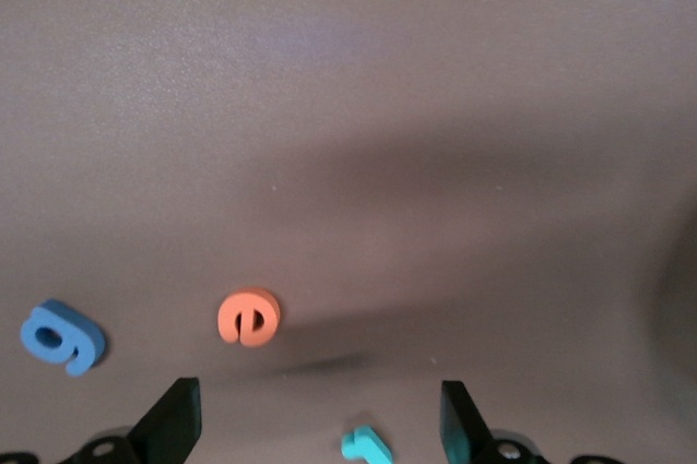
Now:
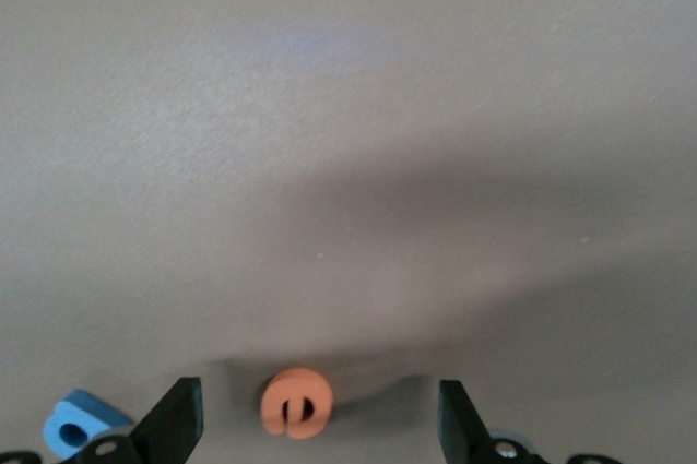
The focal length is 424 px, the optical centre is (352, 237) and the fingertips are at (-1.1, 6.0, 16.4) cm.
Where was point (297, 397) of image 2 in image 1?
[248, 309]
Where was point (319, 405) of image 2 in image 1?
[268, 318]
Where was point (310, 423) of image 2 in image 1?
[260, 333]
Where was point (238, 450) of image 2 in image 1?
[197, 354]
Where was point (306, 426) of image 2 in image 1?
[256, 336]
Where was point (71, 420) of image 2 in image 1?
[46, 324]
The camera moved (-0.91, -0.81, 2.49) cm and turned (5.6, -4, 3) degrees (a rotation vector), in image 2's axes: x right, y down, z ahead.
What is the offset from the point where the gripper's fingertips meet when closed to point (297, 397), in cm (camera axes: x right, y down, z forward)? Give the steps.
Same point in image 1: (248, 309)
Lens distortion: small
Without the rotation = (248, 309) rotated by (-5.6, 4, -3) degrees = (282, 356)
Shift in y = 356 − 397 = -41 px
Pixels from centre = 356 − 237 = 119 px
Depth = (focal length × move down − pixels from centre × move ahead) / shift = (424 × (-0.81) − 119 × 2.49) / (-41) = (-343.44 − 296.31) / (-41) = -639.75 / (-41) = 15.6 cm
Right of the camera = (x − centre x) × depth / focal length = (297 − 352) × 15.6 / 424 = -2.0 cm
Down from the camera = (y − centre y) × depth / focal length = (397 − 237) × 15.6 / 424 = 5.9 cm
Offset = (right, down, depth) − fingertips = (-2.0, 5.9, 15.6) − (-1.1, 6.0, 16.4) = (-0.9, -0.1, -0.8) cm
Between the fingers? yes
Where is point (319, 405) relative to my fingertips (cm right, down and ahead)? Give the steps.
Same point in image 1: (268, 318)
Lens distortion: small
Without the rotation = (268, 318) rotated by (-5.6, 4, -3) degrees = (302, 364)
Shift in y = 364 − 405 = -41 px
Pixels from centre = 364 − 237 = 127 px
Depth = (focal length × move down − pixels from centre × move ahead) / shift = (424 × (-0.81) − 127 × 2.49) / (-41) = (-343.44 − 316.23) / (-41) = -659.67 / (-41) = 16.1 cm
Right of the camera = (x − centre x) × depth / focal length = (319 − 352) × 16.1 / 424 = -1.3 cm
Down from the camera = (y − centre y) × depth / focal length = (405 − 237) × 16.1 / 424 = 6.4 cm
Offset = (right, down, depth) − fingertips = (-1.3, 6.4, 16.1) − (-1.1, 6.0, 16.4) = (-0.2, 0.4, -0.3) cm
Between the fingers? yes
